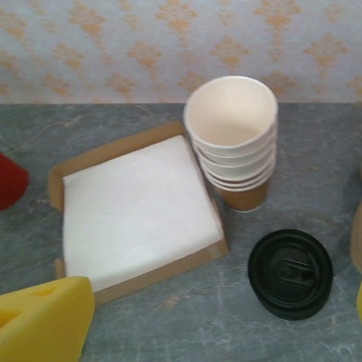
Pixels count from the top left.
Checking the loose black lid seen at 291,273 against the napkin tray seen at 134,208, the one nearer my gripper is the loose black lid.
